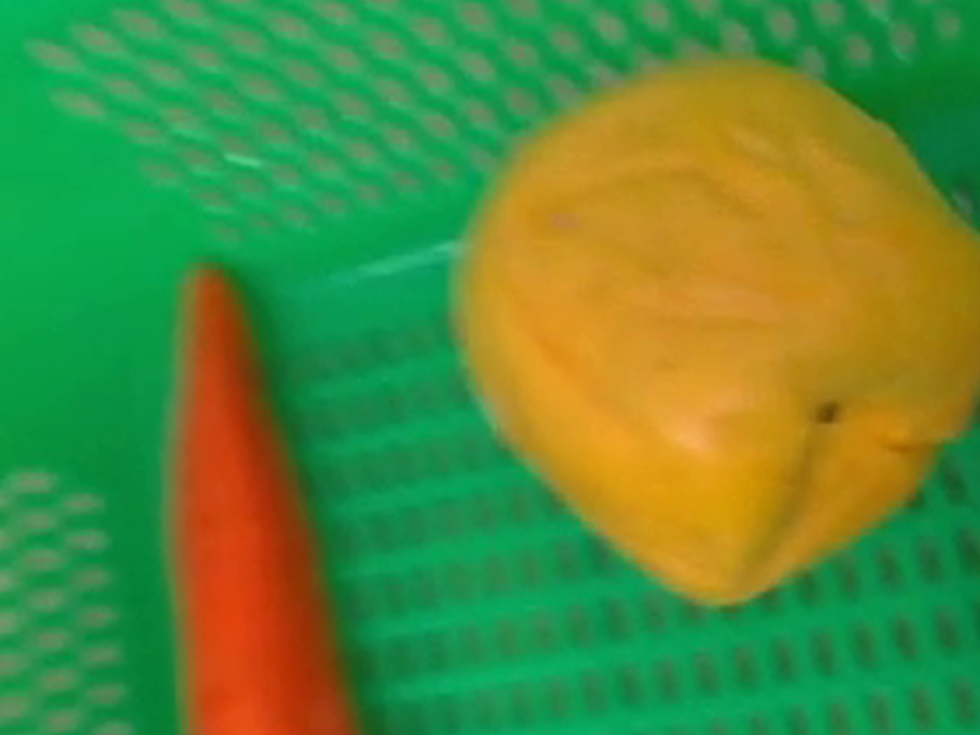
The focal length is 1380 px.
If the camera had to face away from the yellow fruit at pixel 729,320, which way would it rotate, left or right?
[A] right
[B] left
B
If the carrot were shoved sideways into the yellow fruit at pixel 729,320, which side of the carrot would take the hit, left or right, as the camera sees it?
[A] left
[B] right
B
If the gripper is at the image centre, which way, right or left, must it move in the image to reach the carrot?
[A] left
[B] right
A
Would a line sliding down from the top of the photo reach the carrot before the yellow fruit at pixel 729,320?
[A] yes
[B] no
B
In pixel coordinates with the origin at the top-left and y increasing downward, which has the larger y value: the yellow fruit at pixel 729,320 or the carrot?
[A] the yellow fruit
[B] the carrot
B
